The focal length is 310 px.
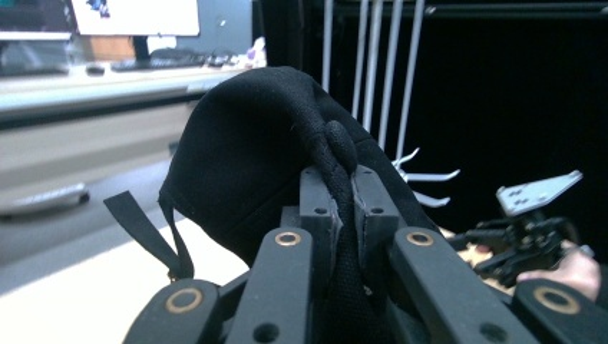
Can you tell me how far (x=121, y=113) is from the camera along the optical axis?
135.1 centimetres

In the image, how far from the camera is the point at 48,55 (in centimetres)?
167.5

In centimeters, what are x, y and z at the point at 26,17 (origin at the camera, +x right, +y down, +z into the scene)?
(-146.9, -81.7, 164.0)

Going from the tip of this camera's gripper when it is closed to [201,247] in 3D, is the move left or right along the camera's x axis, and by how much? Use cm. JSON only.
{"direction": "left", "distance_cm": 18.9}

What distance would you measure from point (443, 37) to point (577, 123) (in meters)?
0.502

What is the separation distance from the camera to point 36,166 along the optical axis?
1.159 meters

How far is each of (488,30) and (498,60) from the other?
11.0 cm

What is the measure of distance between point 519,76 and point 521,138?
19.8 centimetres

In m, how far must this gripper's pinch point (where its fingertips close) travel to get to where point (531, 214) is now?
0.362

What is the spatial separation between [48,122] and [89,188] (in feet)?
1.822

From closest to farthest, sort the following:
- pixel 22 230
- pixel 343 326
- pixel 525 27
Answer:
pixel 343 326 < pixel 525 27 < pixel 22 230

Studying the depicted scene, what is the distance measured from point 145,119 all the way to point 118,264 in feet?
3.624

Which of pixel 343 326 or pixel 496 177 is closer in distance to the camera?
pixel 343 326

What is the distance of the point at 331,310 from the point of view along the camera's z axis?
86mm

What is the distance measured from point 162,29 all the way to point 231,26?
0.613 meters

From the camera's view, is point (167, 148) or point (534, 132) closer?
point (534, 132)

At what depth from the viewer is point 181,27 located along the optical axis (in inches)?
74.29

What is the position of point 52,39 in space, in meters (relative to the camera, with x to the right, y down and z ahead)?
(-1.361, -0.718, 1.668)

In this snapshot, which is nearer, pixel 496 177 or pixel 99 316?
pixel 99 316

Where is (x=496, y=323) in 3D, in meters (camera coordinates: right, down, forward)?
(0.030, 0.024, 0.048)

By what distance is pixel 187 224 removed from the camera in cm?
60.1

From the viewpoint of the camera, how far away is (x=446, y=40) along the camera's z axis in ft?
3.637

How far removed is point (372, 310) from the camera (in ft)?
0.279

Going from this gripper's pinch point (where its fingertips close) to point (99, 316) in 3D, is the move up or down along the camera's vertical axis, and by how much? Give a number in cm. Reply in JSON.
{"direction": "down", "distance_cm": 18.3}

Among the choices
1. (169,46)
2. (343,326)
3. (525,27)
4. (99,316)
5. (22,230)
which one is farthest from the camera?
(169,46)

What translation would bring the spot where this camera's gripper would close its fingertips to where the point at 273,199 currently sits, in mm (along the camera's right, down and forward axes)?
(-24, 5, 28)

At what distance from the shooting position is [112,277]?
471mm
